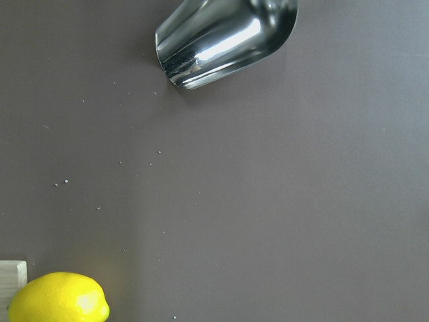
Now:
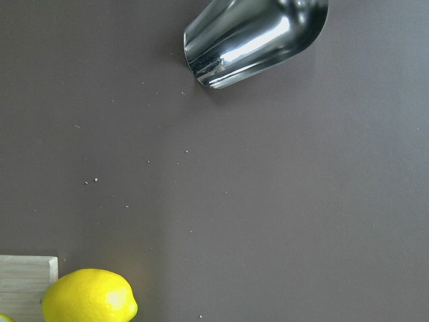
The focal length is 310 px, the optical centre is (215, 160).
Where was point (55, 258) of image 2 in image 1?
[24, 262]
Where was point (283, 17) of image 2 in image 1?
[255, 19]
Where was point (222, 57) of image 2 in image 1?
[196, 56]
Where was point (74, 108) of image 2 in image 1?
[43, 107]
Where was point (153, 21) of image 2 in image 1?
[124, 20]
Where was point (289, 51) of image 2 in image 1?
[261, 52]
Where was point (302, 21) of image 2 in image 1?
[273, 24]
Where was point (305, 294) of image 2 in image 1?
[277, 291]
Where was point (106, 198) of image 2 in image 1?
[77, 200]
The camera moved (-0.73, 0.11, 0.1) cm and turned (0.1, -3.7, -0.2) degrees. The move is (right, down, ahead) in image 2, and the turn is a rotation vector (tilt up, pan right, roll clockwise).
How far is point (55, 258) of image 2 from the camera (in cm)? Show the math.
In image 1: (24, 262)
Lens distortion: small
Without the rotation = (24, 262) rotated by (-0.1, 3.7, 0.2) degrees = (50, 258)
Shift in x = 50 - 55 = -5 px, too small to triangulate
Estimated depth ≈ 33.8 cm
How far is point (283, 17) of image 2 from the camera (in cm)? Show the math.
In image 1: (255, 19)
Lens distortion: small
Without the rotation = (255, 19) rotated by (-0.1, 3.7, 0.2) degrees = (276, 18)
Shift in x = 276 - 283 = -7 px, too small to triangulate
Estimated depth ≈ 30.7 cm
